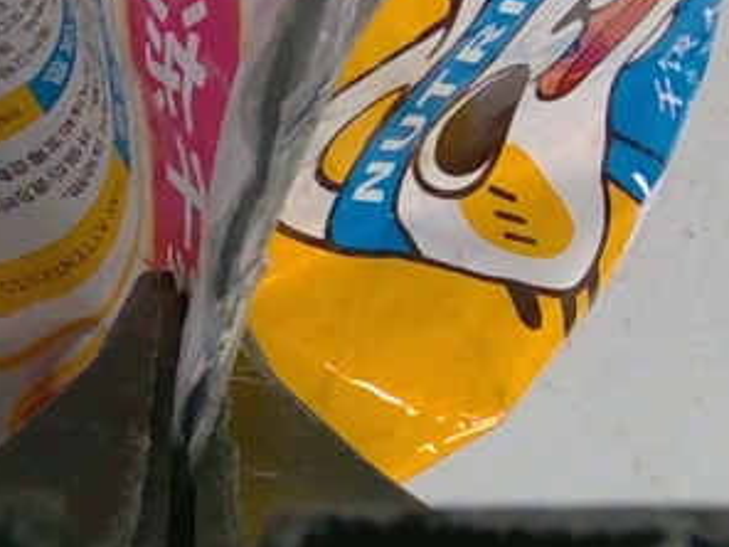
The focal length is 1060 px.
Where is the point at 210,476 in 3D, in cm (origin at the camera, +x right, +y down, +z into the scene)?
(-1.2, 1.6, 8.4)

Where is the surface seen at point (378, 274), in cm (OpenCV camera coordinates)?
(0.1, 0.0, 17.3)

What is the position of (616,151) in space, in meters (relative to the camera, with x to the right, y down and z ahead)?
(0.047, -0.024, 0.212)

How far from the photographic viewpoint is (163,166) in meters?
0.139

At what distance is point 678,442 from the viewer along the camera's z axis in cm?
37.7

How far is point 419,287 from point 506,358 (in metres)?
0.018

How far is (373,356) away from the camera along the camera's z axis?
16.8cm

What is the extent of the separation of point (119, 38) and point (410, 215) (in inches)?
2.21

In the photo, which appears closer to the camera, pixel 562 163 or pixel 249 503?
pixel 249 503

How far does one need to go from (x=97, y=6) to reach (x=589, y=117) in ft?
0.314

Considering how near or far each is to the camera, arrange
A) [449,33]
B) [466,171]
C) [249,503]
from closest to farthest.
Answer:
1. [249,503]
2. [449,33]
3. [466,171]

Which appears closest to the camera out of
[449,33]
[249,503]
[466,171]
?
[249,503]

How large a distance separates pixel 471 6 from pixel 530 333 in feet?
0.190

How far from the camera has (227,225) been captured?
93 mm

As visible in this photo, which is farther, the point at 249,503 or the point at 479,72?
the point at 479,72

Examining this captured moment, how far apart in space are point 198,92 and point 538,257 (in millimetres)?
82

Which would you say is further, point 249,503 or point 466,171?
point 466,171

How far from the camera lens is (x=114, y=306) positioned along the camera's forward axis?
0.160 m

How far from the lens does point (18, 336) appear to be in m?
0.153

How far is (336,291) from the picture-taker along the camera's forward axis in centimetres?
16.9

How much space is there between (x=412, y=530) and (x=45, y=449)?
5.8 cm

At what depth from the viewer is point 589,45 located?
18.9 centimetres

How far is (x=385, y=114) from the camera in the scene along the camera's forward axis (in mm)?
156
